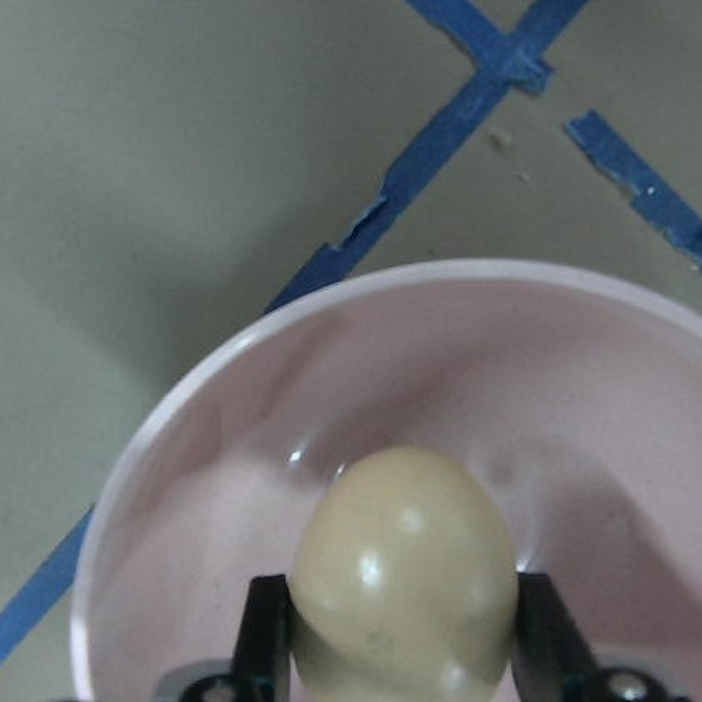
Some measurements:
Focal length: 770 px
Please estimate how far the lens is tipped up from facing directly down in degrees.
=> 12°
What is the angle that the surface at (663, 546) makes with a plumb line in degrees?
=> 51°
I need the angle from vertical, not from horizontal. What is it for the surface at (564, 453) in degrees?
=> 78°
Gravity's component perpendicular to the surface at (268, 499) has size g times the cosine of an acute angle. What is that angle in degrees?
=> 25°
